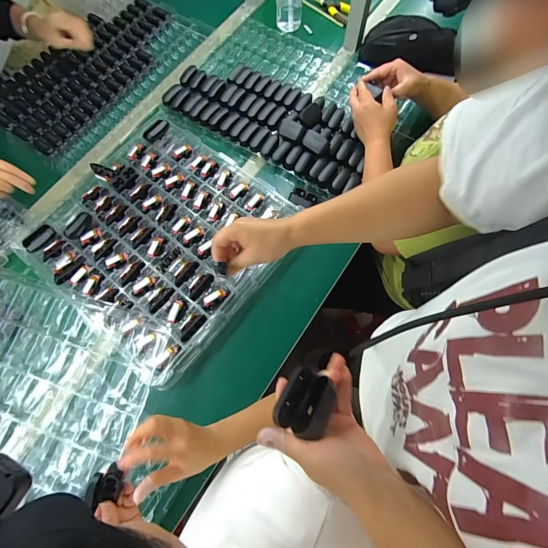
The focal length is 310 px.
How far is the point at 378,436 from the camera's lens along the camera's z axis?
37.7cm

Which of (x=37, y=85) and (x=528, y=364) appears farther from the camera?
(x=37, y=85)

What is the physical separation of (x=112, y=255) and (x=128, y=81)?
1.689ft

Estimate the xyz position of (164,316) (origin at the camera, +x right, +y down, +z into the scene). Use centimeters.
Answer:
(-21.6, 8.4, 60.9)

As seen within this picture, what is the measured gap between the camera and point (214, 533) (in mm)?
361

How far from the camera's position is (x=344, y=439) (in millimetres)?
297

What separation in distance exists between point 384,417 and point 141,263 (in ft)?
1.698

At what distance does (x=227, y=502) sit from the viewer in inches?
15.66

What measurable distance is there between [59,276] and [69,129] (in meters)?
0.414

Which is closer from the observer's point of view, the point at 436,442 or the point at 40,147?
the point at 436,442

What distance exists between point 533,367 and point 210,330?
0.499m

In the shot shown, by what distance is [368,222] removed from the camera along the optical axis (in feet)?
1.307

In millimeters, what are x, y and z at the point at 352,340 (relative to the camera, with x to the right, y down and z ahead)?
(307, 264, 1239)

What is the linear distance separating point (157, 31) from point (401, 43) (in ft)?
2.228

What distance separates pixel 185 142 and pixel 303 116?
11.50 inches

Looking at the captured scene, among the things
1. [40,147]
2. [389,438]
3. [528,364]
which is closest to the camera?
[528,364]

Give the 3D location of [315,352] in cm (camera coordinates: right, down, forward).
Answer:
(16.2, 31.1, 124.2)

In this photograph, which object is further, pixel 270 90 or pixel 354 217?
pixel 270 90

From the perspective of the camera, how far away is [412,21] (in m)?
0.807

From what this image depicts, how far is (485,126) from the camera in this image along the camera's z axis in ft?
0.956

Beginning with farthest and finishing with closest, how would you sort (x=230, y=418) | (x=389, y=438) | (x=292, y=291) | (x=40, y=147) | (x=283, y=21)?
1. (x=283, y=21)
2. (x=40, y=147)
3. (x=292, y=291)
4. (x=230, y=418)
5. (x=389, y=438)

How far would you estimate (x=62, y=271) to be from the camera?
0.614 m

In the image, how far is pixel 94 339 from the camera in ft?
1.880
